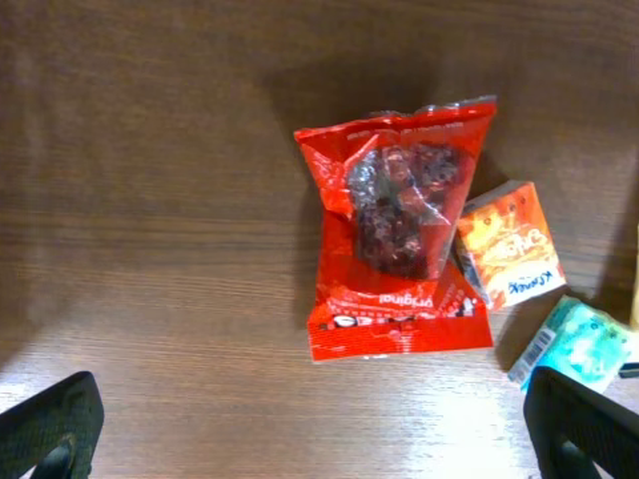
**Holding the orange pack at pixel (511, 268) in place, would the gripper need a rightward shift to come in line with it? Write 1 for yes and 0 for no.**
1

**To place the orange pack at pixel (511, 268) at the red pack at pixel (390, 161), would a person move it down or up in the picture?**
Up.

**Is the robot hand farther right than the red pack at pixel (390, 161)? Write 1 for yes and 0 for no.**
0

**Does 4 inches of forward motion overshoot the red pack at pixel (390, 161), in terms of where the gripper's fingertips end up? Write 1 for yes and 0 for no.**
0

